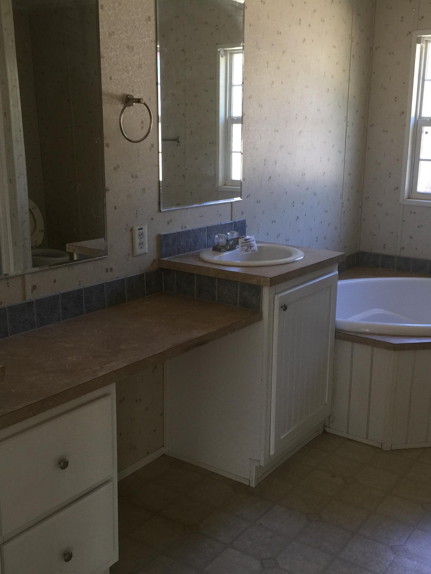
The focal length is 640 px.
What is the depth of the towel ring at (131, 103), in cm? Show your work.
Edges: (132, 95), (132, 143)
Real span ≈ 18.0 cm
Span in the image = 143 − 95 = 48 px
Distance = focal length × real span ÷ span in the image = 640 × 18.0 ÷ 48 = 240.0 cm
